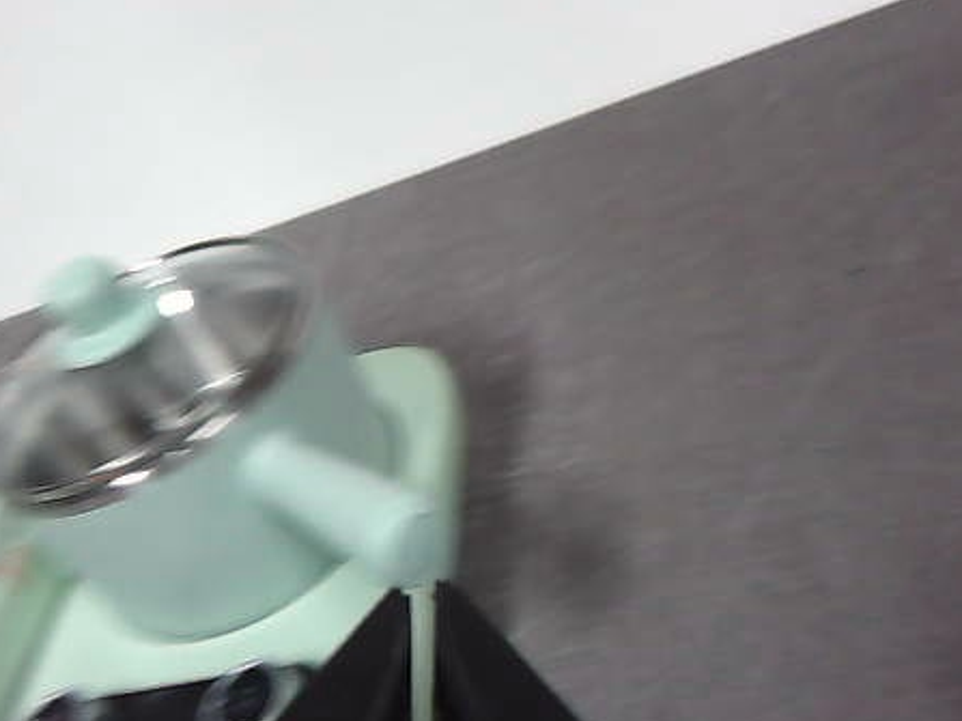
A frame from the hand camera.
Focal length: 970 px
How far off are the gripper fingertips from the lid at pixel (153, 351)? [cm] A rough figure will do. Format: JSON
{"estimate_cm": 29}
